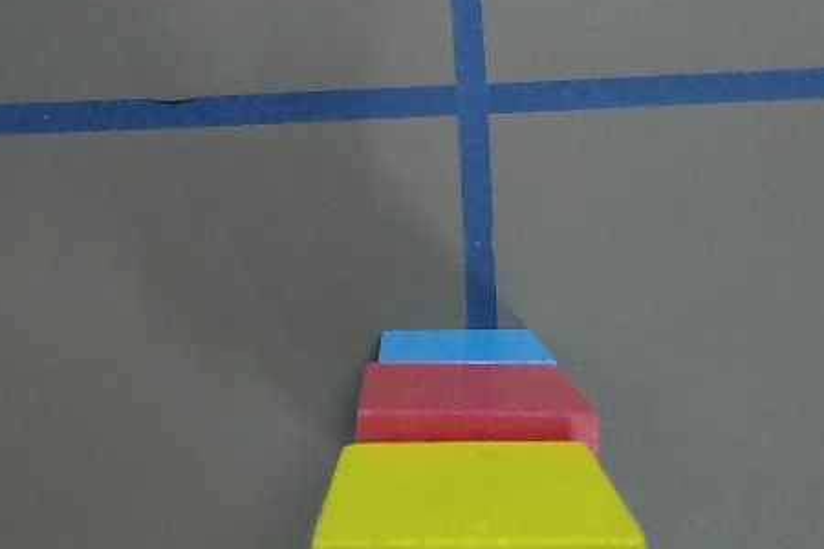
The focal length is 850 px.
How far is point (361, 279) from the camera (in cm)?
27.4
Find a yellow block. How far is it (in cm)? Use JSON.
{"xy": [420, 518], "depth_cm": 14.5}
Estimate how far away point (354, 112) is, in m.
0.275
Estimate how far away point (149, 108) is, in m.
0.274
